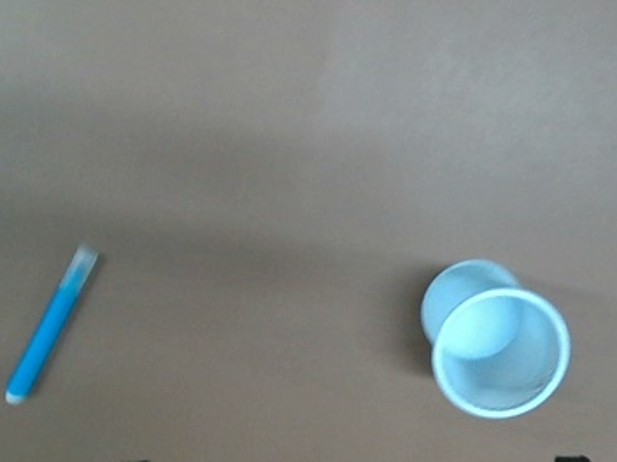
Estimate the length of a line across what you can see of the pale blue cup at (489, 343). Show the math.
Actual size ≈ 11.4 cm
Edges: (426, 295), (551, 392)
Size in pixels = √((551 − 426)² + (392 − 295)²) = 158 px
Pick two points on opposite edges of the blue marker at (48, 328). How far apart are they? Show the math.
Actual size ≈ 13.5 cm
Edges: (10, 403), (90, 249)
Size in pixels = √((90 − 10)² + (403 − 249)²) = 174 px
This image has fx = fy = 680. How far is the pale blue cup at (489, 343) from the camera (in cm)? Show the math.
Distance from the camera = focal length × actual size / size in pixels = 680 × 11.4 / 158 = 49.1 cm
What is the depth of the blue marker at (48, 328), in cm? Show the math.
Distance from the camera = focal length × actual size / size in pixels = 680 × 13.5 / 174 = 52.8 cm
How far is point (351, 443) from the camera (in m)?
0.548
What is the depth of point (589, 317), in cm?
54.3
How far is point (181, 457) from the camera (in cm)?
54.2
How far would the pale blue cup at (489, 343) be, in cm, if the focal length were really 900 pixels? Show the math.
Distance from the camera = focal length × actual size / size in pixels = 900 × 11.4 / 158 = 64.9 cm
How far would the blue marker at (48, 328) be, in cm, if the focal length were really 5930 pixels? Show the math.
Distance from the camera = focal length × actual size / size in pixels = 5930 × 13.5 / 174 = 460.1 cm
